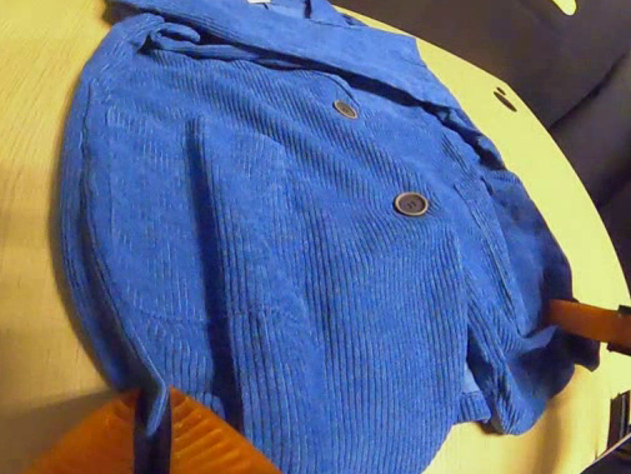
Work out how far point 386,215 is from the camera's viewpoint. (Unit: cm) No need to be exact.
Approximately 23cm.
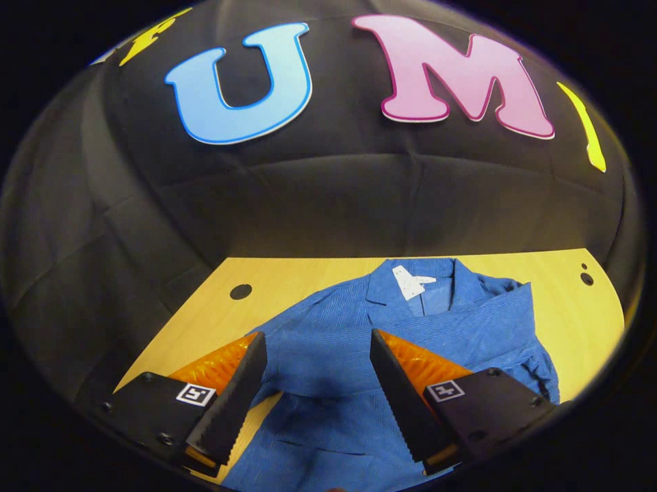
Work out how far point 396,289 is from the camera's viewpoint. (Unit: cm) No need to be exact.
Approximately 40cm.
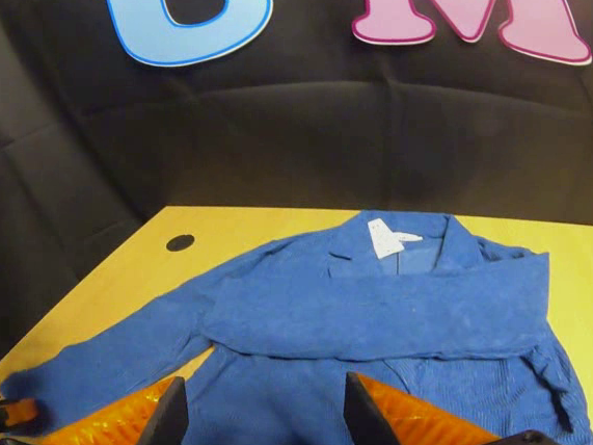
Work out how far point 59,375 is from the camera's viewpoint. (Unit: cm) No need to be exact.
Approximately 30cm.
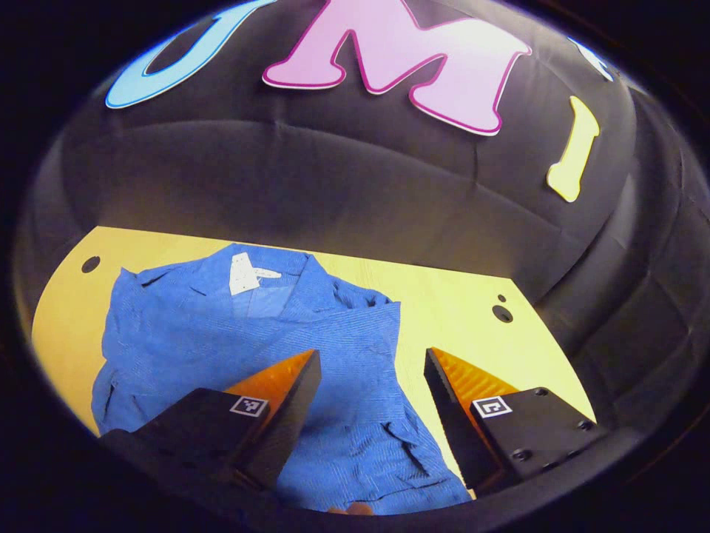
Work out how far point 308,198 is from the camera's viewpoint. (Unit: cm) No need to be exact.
Approximately 36cm.
